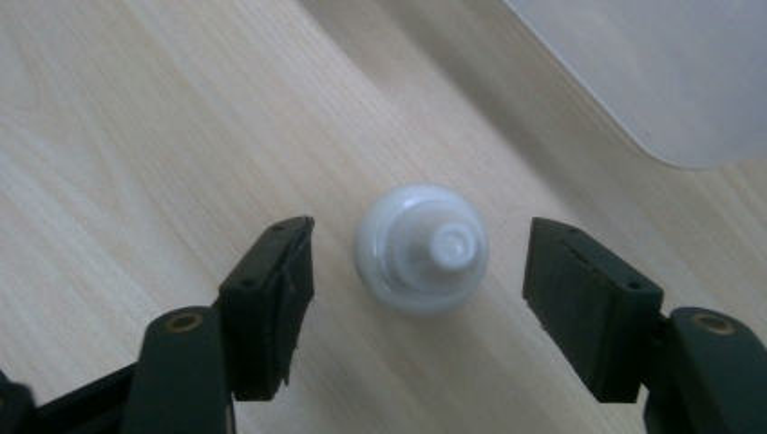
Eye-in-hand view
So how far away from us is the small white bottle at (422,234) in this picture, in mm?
I'd estimate 138 millimeters.
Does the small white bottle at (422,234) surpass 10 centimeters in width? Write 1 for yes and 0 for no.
0
